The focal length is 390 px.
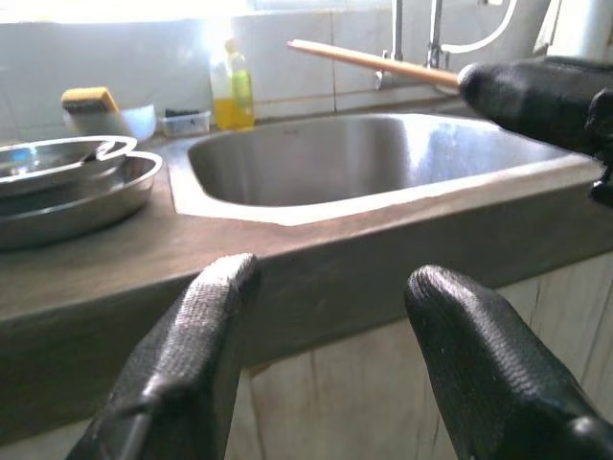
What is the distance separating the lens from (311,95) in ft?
2.54

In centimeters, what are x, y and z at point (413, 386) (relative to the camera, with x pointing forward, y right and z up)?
(35.9, 9.8, -14.5)

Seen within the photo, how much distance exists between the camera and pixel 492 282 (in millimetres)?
306

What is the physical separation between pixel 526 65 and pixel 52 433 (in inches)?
12.32

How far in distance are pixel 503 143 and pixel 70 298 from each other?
22.20 inches

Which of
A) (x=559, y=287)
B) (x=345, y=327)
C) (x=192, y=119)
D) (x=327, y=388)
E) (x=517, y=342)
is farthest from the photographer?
(x=192, y=119)

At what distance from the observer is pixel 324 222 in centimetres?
26.9

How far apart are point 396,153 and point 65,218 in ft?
1.96

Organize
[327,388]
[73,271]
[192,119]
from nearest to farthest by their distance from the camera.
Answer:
[73,271] < [327,388] < [192,119]

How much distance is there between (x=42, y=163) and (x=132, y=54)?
14.65 inches

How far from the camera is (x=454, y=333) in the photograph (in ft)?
0.26

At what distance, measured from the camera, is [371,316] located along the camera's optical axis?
10.65 inches

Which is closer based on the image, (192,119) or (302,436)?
(302,436)

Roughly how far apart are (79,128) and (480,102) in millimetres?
575

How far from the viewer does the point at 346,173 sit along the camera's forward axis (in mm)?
777

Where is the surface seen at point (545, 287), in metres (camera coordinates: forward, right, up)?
(0.377, 0.232, -0.057)

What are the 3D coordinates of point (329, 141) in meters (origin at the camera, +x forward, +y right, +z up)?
(0.747, 0.042, 0.170)

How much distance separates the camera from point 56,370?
0.21 meters

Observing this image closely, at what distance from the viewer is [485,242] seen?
0.29 meters

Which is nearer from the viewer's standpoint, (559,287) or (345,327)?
(345,327)

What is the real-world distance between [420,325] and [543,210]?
0.26 metres

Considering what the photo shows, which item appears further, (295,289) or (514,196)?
(514,196)

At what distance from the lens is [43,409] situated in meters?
0.21
